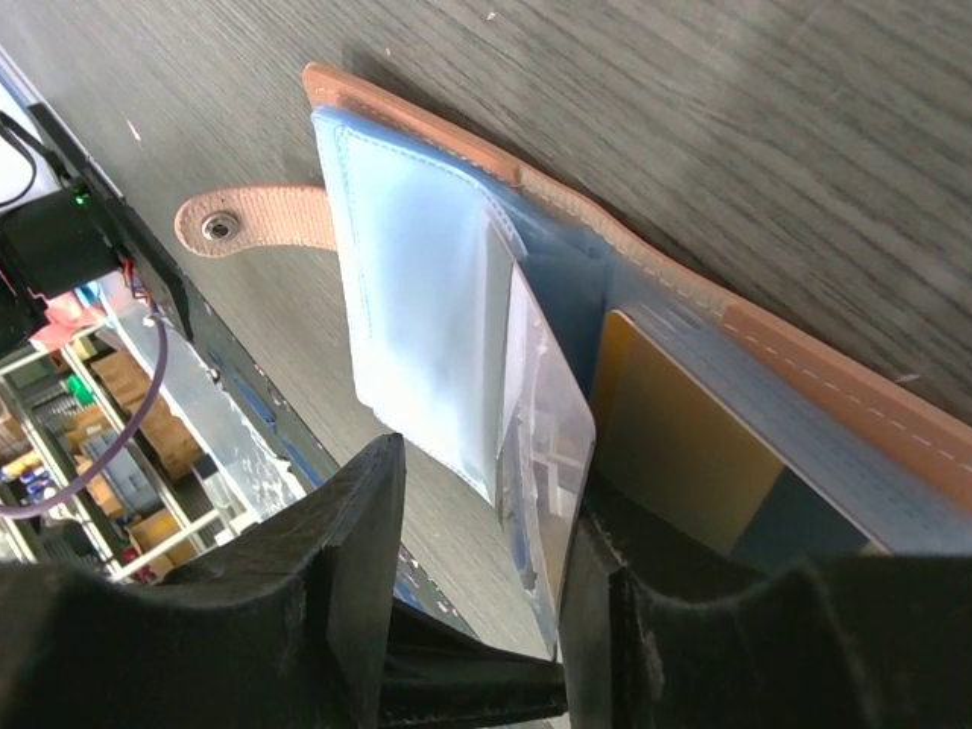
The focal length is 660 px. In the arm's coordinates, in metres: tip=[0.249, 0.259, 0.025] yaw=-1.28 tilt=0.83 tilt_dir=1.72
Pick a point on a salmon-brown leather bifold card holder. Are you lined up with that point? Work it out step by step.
Salmon-brown leather bifold card holder: at (562, 363)
Where the gripper would land if lowered vertically: (484, 443)
Gap right in the image ≈ 0.025 m
Gap up in the image ≈ 0.047 m
Image right, in the arm's axes = (cos(yaw), sin(yaw)) = (cos(-1.28), sin(-1.28)) = (0.287, -0.958)
Image up, in the arm's axes = (-sin(yaw), cos(yaw)) = (0.958, 0.287)
Move = gap right · image right + gap up · image up = 0.025 · (0.287, -0.958) + 0.047 · (0.958, 0.287) = (0.052, -0.010) m
Target = tip + move = (0.249, 0.259) + (0.052, -0.010) = (0.301, 0.249) m
Distance to move = √(0.052² + (-0.010)²) = 0.053 m
Lined up (within 0.02 m)? 0.053 ≥ 0.02, so no
